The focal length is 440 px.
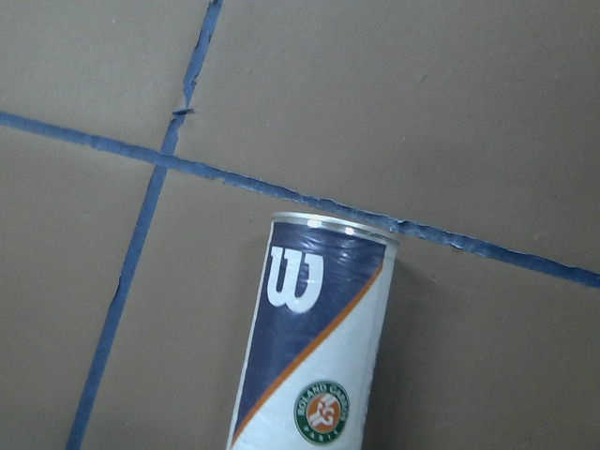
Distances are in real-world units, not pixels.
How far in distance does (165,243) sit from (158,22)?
0.559ft

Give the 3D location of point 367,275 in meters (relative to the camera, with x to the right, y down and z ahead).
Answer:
(0.034, 0.025, 0.225)

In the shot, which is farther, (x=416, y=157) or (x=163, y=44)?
(x=163, y=44)

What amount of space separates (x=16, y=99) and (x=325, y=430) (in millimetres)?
327

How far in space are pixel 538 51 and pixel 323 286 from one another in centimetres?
23.5

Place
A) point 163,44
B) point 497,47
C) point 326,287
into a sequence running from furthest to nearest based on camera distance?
1. point 163,44
2. point 497,47
3. point 326,287

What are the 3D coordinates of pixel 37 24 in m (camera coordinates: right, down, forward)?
(-0.207, -0.160, 0.341)

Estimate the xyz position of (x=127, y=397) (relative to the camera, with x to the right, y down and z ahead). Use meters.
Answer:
(-0.118, 0.116, 0.298)

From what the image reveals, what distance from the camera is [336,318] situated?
8.72 inches

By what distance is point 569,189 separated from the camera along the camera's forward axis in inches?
11.46

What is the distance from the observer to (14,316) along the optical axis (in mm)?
312

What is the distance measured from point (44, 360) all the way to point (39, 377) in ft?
0.039

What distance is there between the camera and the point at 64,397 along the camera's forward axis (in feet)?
0.987

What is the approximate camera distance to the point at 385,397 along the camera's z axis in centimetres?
28.3

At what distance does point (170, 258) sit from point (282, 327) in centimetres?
12.0

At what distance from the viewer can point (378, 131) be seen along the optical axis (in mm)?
308

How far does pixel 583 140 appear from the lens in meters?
0.295

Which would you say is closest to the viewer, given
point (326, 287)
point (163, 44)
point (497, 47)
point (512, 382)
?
point (326, 287)

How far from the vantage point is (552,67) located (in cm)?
30.4

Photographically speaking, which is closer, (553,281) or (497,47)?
(553,281)

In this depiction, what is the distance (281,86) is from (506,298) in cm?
21.3

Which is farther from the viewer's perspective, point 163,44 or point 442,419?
point 163,44

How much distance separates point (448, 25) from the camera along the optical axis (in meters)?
0.314
